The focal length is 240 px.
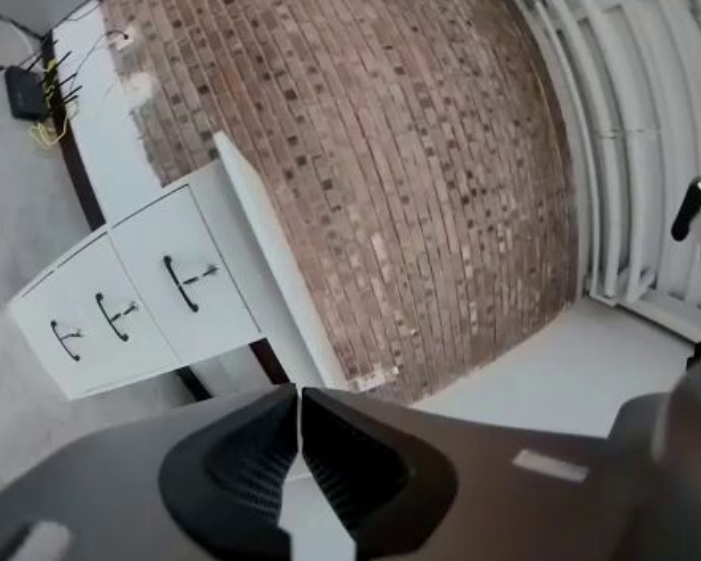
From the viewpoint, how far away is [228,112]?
0.72 m

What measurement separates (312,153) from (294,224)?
29.2 centimetres

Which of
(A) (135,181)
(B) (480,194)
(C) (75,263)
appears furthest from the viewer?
(B) (480,194)

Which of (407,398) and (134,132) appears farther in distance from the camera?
(407,398)

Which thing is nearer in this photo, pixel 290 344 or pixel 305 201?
pixel 290 344

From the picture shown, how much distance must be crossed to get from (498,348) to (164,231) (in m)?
1.80

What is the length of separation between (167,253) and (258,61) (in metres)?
0.88

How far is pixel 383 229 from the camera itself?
1.02 meters

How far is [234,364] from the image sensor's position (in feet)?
3.12

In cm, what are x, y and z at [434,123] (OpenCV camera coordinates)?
(39.5, -68.0, 94.4)

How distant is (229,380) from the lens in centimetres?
99.1

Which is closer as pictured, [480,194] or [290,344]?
[290,344]

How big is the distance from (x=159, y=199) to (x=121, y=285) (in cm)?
19.3

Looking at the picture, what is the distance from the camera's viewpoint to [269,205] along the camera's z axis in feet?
2.52

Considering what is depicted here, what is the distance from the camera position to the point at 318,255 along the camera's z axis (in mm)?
985

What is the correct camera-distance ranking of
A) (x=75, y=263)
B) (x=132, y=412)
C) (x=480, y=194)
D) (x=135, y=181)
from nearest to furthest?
(x=75, y=263) → (x=132, y=412) → (x=135, y=181) → (x=480, y=194)

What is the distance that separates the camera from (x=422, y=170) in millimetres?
992

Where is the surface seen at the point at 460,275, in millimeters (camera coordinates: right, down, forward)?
(556, -22, 1204)

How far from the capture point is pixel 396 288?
112.8 centimetres

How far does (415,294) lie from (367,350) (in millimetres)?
360

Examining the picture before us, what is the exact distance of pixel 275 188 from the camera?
2.815ft

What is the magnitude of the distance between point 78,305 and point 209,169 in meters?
0.43

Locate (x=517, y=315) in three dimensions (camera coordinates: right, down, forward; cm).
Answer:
(106.5, 22.1, 143.0)
